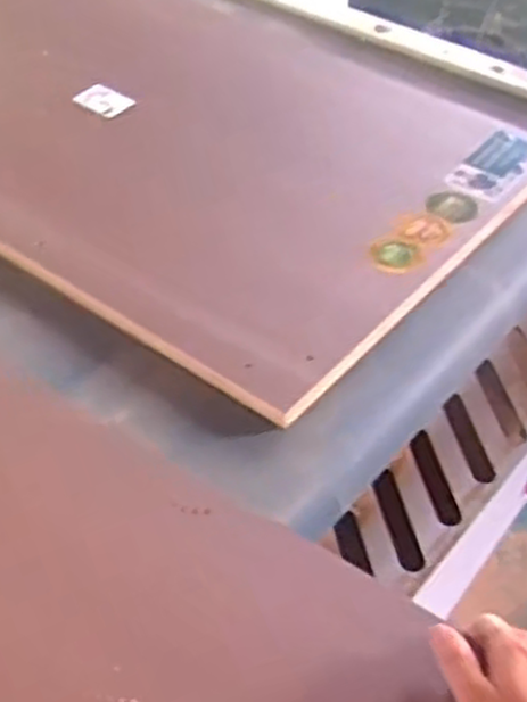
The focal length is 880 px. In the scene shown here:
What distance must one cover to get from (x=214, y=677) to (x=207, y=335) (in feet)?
1.066

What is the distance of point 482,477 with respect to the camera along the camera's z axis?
0.847 metres

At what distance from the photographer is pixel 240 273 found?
841mm

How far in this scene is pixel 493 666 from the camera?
1.695 feet

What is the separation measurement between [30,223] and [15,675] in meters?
0.481

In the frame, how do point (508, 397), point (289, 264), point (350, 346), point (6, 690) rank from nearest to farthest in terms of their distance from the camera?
1. point (6, 690)
2. point (350, 346)
3. point (289, 264)
4. point (508, 397)

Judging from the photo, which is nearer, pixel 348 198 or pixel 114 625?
pixel 114 625

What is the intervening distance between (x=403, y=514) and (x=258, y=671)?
1.018ft

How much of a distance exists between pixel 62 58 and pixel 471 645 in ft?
2.775

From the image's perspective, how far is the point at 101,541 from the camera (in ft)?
2.027

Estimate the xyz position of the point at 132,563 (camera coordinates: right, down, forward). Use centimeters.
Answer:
(-9.4, 15.2, 61.0)

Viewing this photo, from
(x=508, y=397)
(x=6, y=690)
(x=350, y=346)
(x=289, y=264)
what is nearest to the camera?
(x=6, y=690)

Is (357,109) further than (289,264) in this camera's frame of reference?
Yes

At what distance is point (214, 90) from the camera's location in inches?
41.15

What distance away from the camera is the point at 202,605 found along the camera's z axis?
58.7cm

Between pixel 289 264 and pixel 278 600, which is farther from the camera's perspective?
pixel 289 264

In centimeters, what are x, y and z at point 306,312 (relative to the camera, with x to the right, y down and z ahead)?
(3.7, -3.1, 78.7)

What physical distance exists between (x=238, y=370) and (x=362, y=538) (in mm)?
203

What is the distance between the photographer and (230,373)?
747 millimetres

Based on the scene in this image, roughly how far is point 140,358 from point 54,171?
0.256 m

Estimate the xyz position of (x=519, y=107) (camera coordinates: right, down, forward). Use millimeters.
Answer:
(274, -255, 1014)

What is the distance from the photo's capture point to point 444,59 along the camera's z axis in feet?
3.532

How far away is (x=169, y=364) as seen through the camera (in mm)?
767
